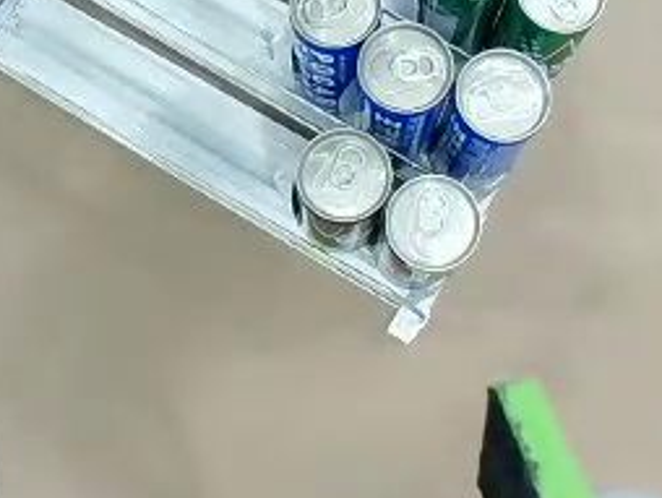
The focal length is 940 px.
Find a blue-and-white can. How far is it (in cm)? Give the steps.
Location: (501, 100)
Edges: (453, 90), (525, 142)
Apparent size = √((525 - 453)² + (142 - 90)²) = 89 px
True size ≈ 4.7 cm
Depth = focal length · true size / apparent size = 940 · 4.7 / 89 = 49.6 cm
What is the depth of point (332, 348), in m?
0.595
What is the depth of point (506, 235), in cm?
60.3
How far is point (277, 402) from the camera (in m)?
0.588
